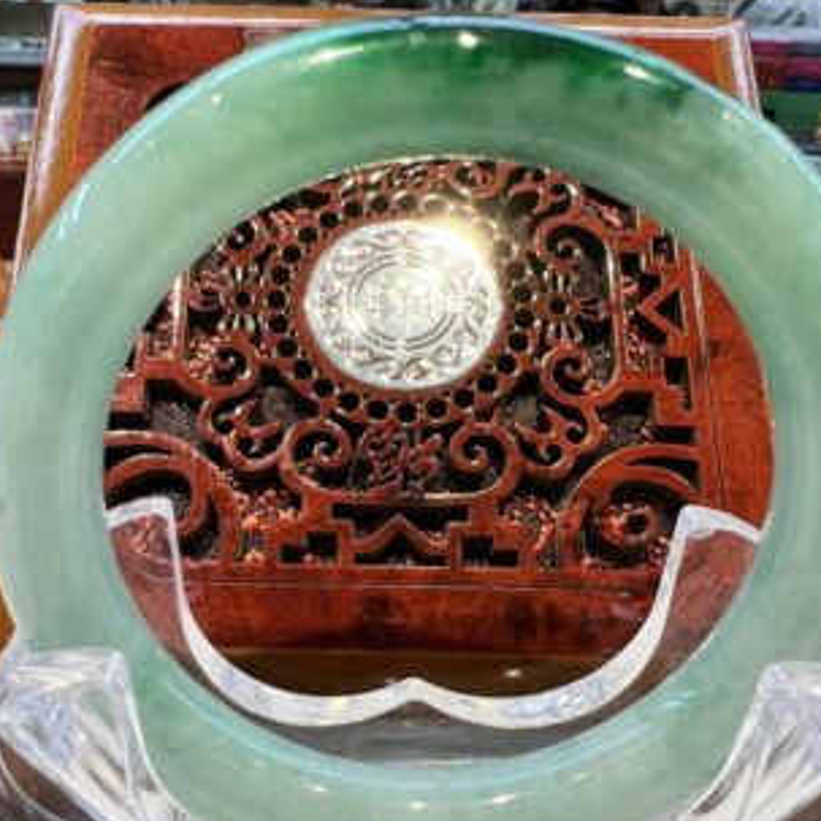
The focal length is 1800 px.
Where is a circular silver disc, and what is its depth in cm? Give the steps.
Position in the image: (405, 304)
Endpoints: (307, 310), (499, 296)
Size in pixels = √((499 - 307)² + (310 - 296)²) = 193 px
Real size ≈ 2.4 cm
Depth = focal length · real size / size in pixels = 1800 · 2.4 / 193 = 22.4 cm
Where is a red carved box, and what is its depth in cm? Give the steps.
Position in the image: (437, 426)
Endpoints: (31, 177), (757, 518)
Size in pixels = √((757 - 31)² + (518 - 177)²) = 802 px
Real size ≈ 9.9 cm
Depth = focal length · real size / size in pixels = 1800 · 9.9 / 802 = 22.2 cm
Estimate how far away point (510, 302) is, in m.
0.227
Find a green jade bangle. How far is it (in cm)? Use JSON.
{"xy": [440, 117], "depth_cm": 16.0}
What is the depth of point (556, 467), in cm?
22.0
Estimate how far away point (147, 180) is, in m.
0.160
